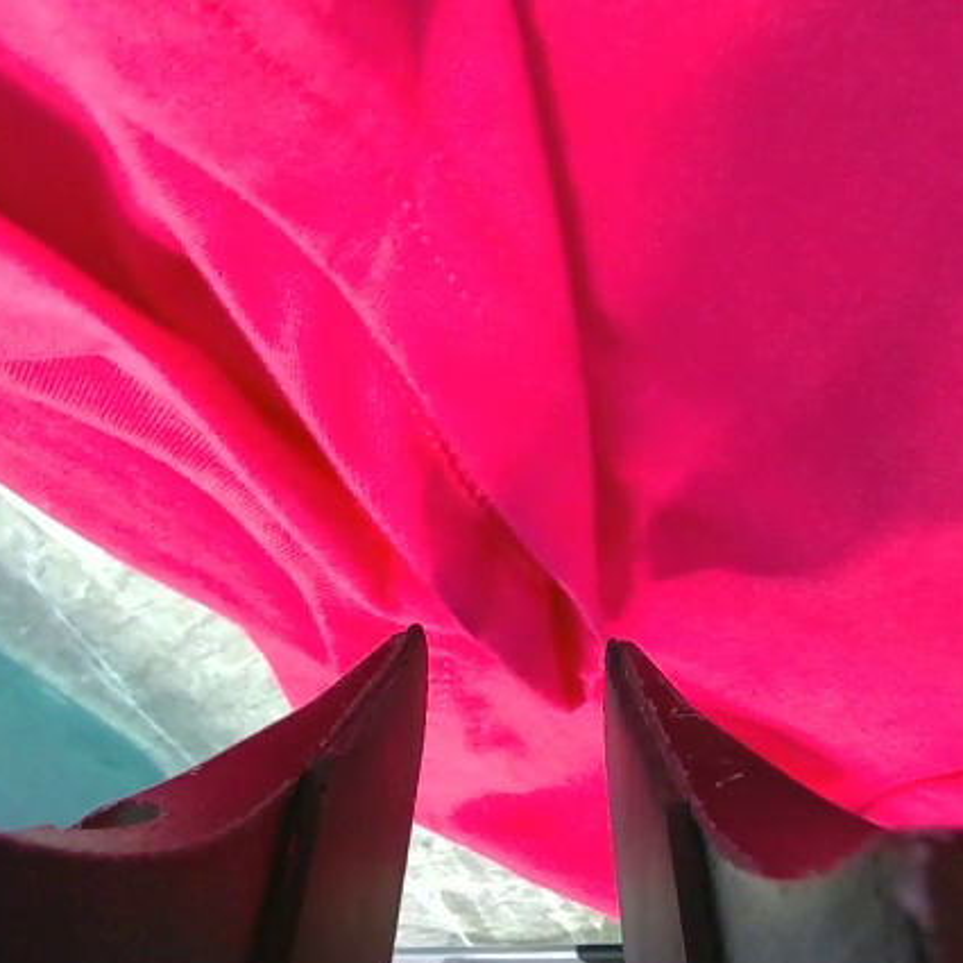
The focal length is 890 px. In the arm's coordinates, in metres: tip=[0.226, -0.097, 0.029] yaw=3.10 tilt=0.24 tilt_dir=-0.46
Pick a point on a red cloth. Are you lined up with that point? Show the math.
Red cloth: at (812, 350)
Going straight down, the gripper lands at: (518, 643)
Offset right in the image ≈ 0.038 m
Offset up in the image ≈ 0.054 m
Image right, in the arm's axes = (cos(yaw), sin(yaw)) = (cos(3.10), sin(3.10)) = (-0.999, 0.042)
Image up, in the arm's axes = (-sin(yaw), cos(yaw)) = (-0.042, -0.999)
Move = offset right × image right + offset up × image up = 0.038 × (-0.999, 0.042) + 0.054 × (-0.042, -0.999) = (-0.040, -0.052) m
New position = tip + move = (0.226, -0.097) + (-0.040, -0.052) = (0.186, -0.149) m
Length of the move = √((-0.040)² + (-0.052)²) = 0.066 m
Lined up (within 0.02 m)? 0.066 ≥ 0.02, so no
